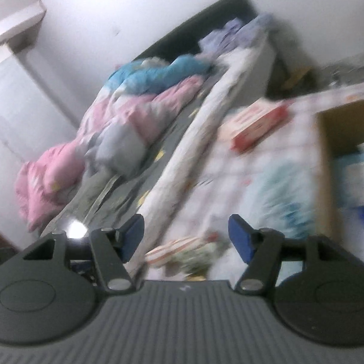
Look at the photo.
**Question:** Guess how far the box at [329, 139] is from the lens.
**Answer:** 34 cm or so.

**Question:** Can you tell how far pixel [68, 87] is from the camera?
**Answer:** 329 cm.

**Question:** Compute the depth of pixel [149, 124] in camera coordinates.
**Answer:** I'd say 94 cm.

